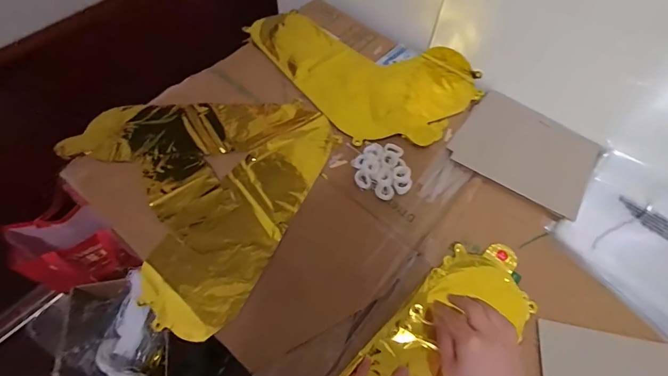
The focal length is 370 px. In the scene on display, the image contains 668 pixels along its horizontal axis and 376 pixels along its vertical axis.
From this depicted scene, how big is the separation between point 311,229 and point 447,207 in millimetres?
200

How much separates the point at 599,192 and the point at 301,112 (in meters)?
0.591

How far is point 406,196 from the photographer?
542 millimetres

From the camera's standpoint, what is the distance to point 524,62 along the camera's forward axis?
623 millimetres

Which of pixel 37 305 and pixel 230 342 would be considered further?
pixel 37 305

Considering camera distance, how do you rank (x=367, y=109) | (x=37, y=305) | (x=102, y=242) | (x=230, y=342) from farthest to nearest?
(x=37, y=305) > (x=102, y=242) > (x=367, y=109) > (x=230, y=342)

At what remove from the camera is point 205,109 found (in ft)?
2.003

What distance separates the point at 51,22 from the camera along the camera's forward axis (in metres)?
0.713

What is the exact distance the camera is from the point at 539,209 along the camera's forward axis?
0.548 meters

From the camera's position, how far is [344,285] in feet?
1.593

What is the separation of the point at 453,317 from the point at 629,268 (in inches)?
18.17

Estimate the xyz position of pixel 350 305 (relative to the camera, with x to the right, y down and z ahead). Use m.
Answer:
(0.021, 0.150, 0.474)

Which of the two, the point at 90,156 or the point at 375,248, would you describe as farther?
the point at 90,156

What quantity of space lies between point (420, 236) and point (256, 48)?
1.511ft

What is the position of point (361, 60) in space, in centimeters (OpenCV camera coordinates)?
(5.1, -23.5, 68.6)

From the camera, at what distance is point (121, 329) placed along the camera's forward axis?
0.913 m

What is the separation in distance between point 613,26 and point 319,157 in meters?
0.471

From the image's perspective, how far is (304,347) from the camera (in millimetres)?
450

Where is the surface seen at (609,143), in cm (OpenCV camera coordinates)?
(44.1, -7.1, 59.6)

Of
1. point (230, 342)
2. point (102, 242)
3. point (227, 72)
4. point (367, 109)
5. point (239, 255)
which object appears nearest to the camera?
point (230, 342)

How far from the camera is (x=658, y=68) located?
1.741ft

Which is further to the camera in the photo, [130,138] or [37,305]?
[37,305]

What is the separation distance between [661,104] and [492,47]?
0.253 m
